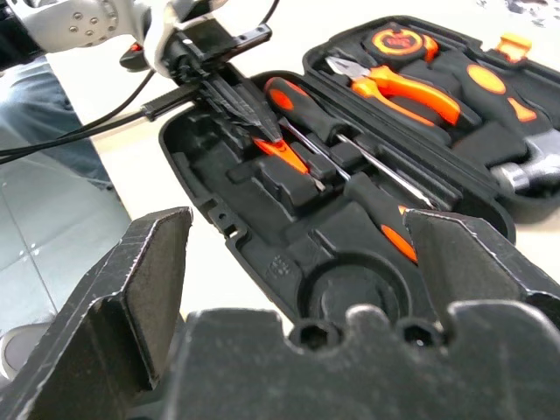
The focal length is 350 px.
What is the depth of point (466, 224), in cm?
7.3
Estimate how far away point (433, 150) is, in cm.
24.0
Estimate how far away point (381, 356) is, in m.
0.045
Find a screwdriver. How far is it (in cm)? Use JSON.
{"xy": [386, 212], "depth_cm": 21.7}
